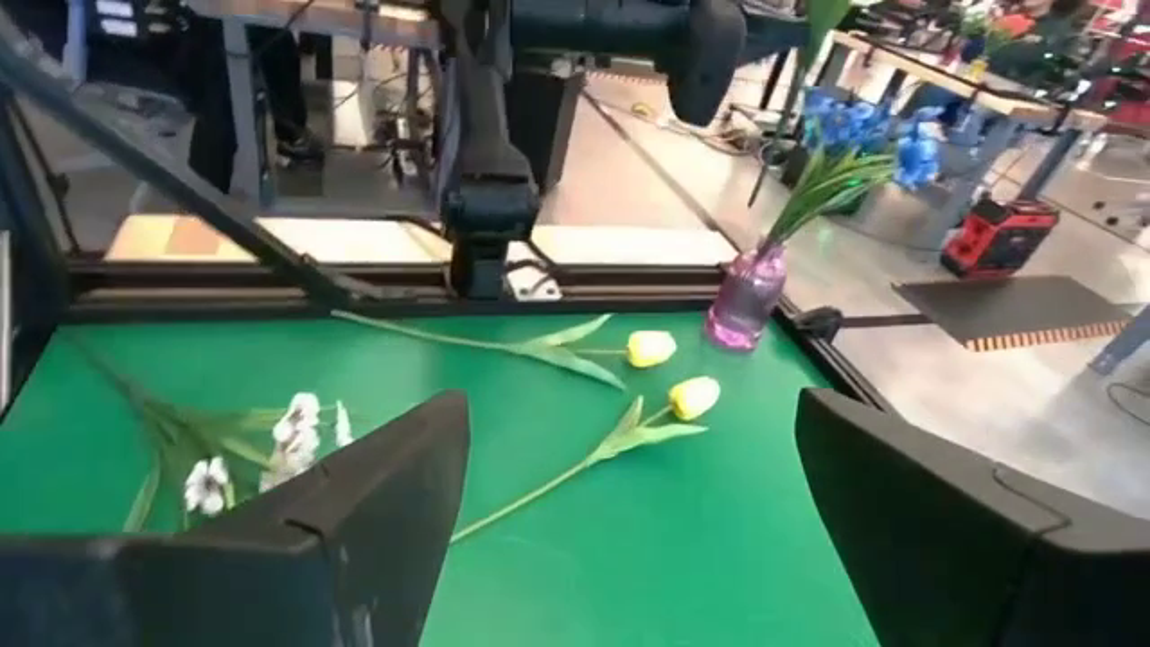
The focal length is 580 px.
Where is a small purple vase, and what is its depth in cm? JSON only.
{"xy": [750, 297], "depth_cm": 61.0}
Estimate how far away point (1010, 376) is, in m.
2.41
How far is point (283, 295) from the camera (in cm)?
55.1
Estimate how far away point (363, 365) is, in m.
0.52
